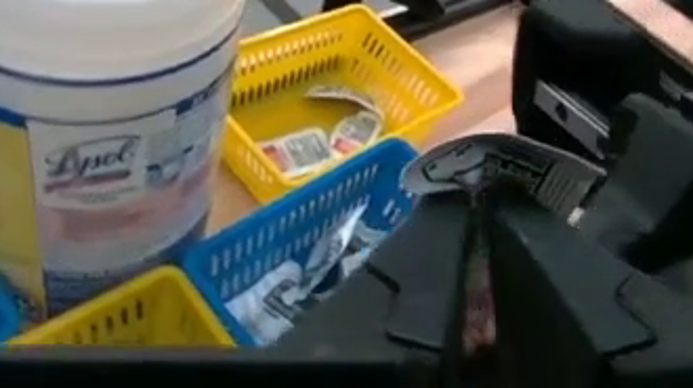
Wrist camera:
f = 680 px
Which thirds line could the yellow bin located at column 152, row 313 reach without crossing the centre of the frame: right or left?
A: left B: right
A
If the yellow bin located at column 152, row 313 gets towed away from the middle of the image, which side goes first, left or right?
A: right B: left
B
